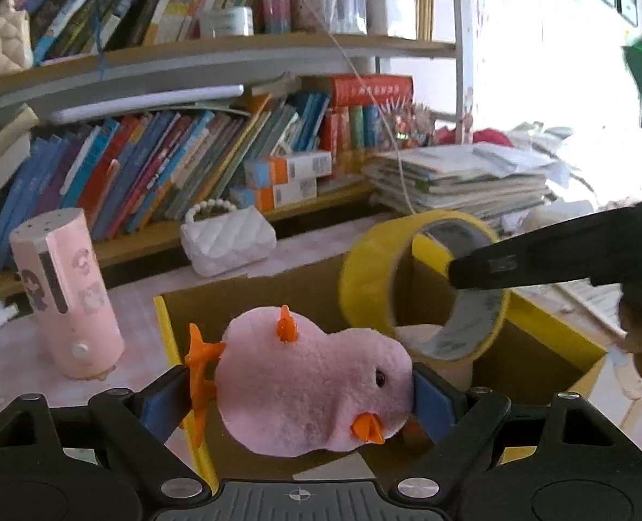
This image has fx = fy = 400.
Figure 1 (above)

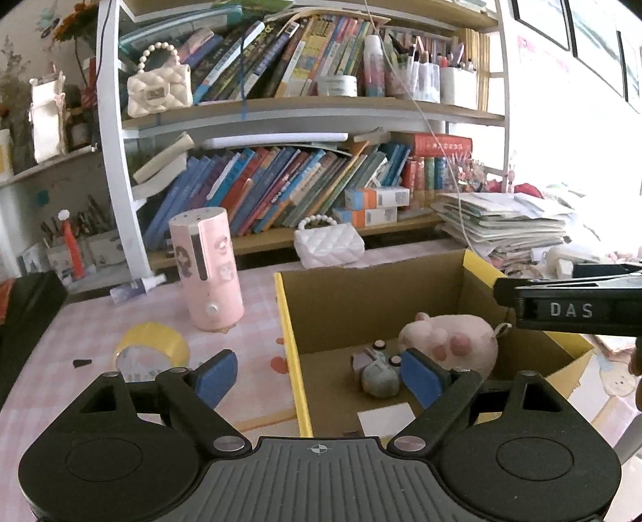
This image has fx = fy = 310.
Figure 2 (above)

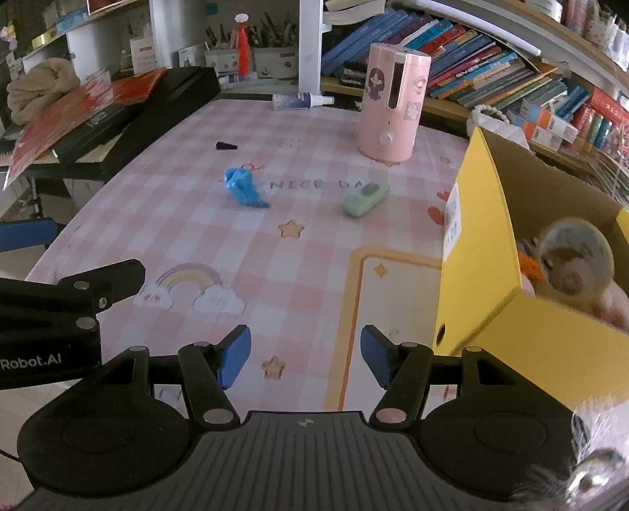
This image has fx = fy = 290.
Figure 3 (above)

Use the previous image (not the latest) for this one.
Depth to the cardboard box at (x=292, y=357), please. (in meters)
0.202 m

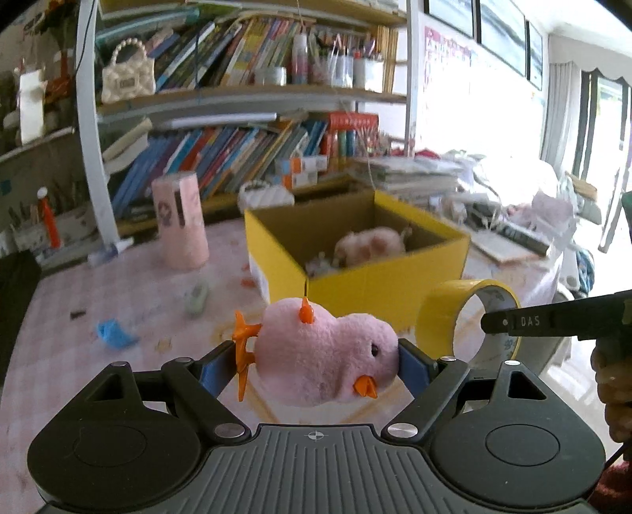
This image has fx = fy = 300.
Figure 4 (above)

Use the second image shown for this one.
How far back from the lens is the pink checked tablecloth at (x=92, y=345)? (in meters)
0.381 m

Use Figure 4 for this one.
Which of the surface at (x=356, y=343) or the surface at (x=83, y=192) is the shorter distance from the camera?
The surface at (x=356, y=343)

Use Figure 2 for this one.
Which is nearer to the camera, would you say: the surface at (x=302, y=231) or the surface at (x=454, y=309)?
The surface at (x=454, y=309)

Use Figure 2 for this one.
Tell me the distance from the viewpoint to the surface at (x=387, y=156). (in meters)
0.739 m

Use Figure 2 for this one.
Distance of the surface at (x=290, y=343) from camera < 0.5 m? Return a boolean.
True

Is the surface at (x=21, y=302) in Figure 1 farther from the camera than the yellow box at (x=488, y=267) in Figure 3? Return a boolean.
True

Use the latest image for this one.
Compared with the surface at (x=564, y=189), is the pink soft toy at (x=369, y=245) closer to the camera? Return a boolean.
True

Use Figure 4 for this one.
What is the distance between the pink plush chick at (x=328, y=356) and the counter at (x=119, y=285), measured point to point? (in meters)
0.496 m

